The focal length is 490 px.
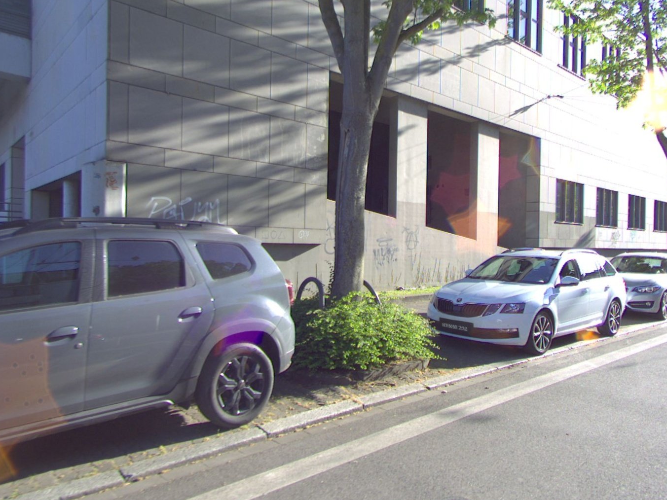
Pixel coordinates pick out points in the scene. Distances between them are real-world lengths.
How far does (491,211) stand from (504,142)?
15.6 feet

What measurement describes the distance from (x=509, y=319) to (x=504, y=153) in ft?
46.8

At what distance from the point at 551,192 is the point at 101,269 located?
60.2 ft

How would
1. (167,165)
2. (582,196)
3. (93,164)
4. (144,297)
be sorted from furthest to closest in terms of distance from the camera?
(582,196)
(167,165)
(93,164)
(144,297)

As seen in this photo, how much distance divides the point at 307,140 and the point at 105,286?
26.3 ft

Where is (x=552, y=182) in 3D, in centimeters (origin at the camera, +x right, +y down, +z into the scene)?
(826, -246, 1869)

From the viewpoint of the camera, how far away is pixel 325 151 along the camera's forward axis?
66.2ft

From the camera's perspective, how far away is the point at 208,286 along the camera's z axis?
3834mm

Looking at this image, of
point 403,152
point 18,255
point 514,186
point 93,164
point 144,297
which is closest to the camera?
point 18,255

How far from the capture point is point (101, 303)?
10.7 feet

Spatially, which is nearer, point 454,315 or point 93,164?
point 454,315

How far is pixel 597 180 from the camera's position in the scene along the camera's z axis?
2137 centimetres

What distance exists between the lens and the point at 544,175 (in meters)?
18.3

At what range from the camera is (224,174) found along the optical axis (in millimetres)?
9531

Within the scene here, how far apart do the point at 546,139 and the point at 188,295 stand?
57.9 feet

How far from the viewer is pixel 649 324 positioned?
10.0m

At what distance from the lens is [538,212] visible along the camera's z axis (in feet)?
60.0

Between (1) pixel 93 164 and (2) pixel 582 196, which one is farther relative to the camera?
(2) pixel 582 196

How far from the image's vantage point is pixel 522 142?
1904 centimetres

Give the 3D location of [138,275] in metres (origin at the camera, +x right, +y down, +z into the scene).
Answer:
(-1.41, 0.18, 3.52)

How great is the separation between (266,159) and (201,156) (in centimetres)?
147

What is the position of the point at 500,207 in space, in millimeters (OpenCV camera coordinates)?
(6680, -1621, 19755)

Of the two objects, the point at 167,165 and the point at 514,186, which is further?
the point at 514,186
